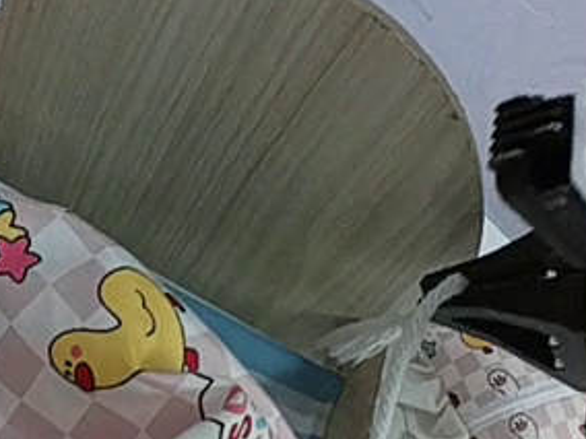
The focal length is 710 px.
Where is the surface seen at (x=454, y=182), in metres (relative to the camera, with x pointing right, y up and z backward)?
(0.069, 0.016, -0.296)

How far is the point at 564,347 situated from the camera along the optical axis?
0.24 m

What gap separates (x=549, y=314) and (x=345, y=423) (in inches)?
4.84

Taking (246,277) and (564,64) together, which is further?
(564,64)

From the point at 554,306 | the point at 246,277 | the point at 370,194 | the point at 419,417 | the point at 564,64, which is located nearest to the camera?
the point at 554,306

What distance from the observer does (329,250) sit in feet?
1.09

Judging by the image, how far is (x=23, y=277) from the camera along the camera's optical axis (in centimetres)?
19.1

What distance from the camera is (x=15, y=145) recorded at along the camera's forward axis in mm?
337

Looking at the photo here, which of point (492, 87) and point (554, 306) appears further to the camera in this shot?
point (492, 87)

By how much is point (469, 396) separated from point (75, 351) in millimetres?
359

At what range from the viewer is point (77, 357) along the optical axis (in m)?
0.18

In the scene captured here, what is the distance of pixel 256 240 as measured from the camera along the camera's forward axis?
13.38 inches

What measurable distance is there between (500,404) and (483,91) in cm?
37.7

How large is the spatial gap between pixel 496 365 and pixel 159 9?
0.34 meters

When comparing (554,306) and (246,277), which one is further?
(246,277)

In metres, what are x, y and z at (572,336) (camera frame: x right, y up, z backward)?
(0.097, -0.039, -0.228)

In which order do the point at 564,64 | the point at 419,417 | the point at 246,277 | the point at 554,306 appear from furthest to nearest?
the point at 564,64
the point at 419,417
the point at 246,277
the point at 554,306

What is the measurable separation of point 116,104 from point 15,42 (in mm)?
56

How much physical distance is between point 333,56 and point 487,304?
11.1 centimetres

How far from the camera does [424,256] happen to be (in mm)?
325

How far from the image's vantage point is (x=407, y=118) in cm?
28.2

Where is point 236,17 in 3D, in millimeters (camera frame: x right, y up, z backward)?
(-21, 80, -270)

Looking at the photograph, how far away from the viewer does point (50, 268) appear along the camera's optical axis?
192 millimetres
